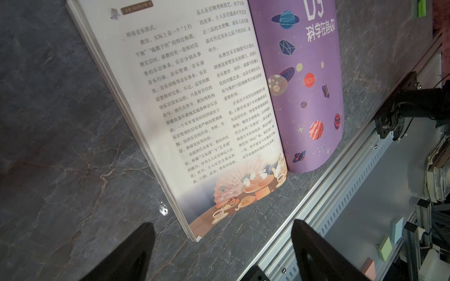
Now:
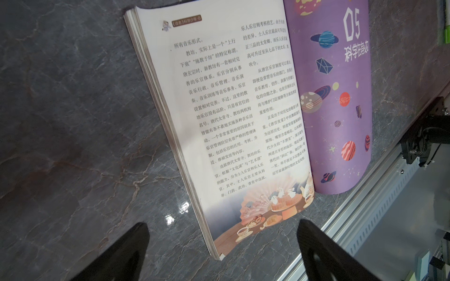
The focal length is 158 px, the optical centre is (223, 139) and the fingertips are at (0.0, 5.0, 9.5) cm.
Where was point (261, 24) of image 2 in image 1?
[218, 6]
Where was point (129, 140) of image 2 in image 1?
[91, 135]
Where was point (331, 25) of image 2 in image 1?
[290, 5]
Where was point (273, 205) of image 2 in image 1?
[246, 187]
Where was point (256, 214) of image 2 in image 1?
[230, 197]
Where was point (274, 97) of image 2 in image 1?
[238, 82]
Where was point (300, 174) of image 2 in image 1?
[270, 155]
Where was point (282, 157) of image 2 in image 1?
[251, 141]
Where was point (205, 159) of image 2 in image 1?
[173, 149]
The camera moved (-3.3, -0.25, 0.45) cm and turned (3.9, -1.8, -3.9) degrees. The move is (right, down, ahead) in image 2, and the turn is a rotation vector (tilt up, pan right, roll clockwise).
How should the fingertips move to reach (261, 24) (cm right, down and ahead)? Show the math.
In image 1: (218, 6)
Lens distortion: small
With the camera's turn undone = (218, 6) rotated by (-3.9, 1.8, 3.9) degrees = (231, 23)
Shift in x = 231 - 261 = -30 px
Pixels from centre = 231 - 223 = 8 px
Depth = (focal length * move right - pixels from centre * move ahead) / shift = (158 * (-3.3) - 8 * 0.45) / (-30) = (-521.4 - 3.6) / (-30) = -525 / (-30) = 17.5 cm
Right of the camera ~ 4.3 cm
Down from the camera ~ -12.0 cm
From the fingertips = (right, down, depth) - fingertips = (4.3, -12.0, 17.5) - (0.0, 5.0, 9.5) = (4.3, -17.0, 8.0) cm
Between the fingers? no
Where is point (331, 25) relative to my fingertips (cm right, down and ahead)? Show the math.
In image 1: (290, 5)
Lens distortion: small
With the camera's turn undone = (290, 5) rotated by (-3.9, 1.8, 3.9) degrees = (301, 26)
Shift in x = 301 - 331 = -30 px
Pixels from centre = 301 - 223 = 78 px
Depth = (focal length * move right - pixels from centre * move ahead) / shift = (158 * (-3.3) - 78 * 0.45) / (-30) = (-521.4 - 35.1) / (-30) = -556.5 / (-30) = 18.6 cm
Right of the camera ~ 12.8 cm
Down from the camera ~ -12.6 cm
From the fingertips = (right, down, depth) - fingertips = (12.8, -12.6, 18.6) - (0.0, 5.0, 9.5) = (12.8, -17.6, 9.1) cm
Between the fingers? no
